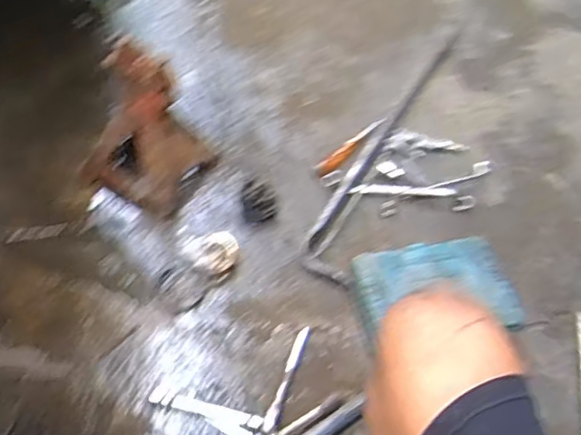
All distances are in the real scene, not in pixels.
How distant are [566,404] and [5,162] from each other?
1.020 m

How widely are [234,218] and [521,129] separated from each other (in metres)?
0.629

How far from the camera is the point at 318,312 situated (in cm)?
96.4

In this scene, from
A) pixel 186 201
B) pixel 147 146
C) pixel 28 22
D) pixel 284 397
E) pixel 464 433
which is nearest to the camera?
pixel 464 433

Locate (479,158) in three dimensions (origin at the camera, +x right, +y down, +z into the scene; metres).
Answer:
(0.355, -0.108, 1.178)

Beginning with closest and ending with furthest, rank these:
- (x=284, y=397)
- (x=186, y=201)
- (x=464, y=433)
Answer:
(x=464, y=433) → (x=284, y=397) → (x=186, y=201)

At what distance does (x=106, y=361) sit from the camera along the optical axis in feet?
2.892

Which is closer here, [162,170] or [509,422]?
[509,422]

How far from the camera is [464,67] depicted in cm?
127.8

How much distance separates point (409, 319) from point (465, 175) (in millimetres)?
713

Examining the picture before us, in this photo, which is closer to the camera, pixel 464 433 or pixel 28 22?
pixel 464 433

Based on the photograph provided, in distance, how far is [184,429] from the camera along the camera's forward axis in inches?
32.25

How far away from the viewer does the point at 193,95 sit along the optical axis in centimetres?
119.0

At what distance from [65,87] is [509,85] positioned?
0.903m

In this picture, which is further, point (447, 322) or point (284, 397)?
point (284, 397)

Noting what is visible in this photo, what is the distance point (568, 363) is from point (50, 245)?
0.866m

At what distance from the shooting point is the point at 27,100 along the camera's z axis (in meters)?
1.132

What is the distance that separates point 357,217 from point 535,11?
763 mm

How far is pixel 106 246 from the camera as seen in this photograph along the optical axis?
3.245 feet

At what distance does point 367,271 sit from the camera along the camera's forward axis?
3.173ft

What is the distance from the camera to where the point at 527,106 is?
4.178ft

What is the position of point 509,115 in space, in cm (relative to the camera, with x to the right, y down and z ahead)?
(42.8, -19.7, 123.8)

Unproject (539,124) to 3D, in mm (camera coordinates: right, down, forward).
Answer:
(495, -182, 1264)
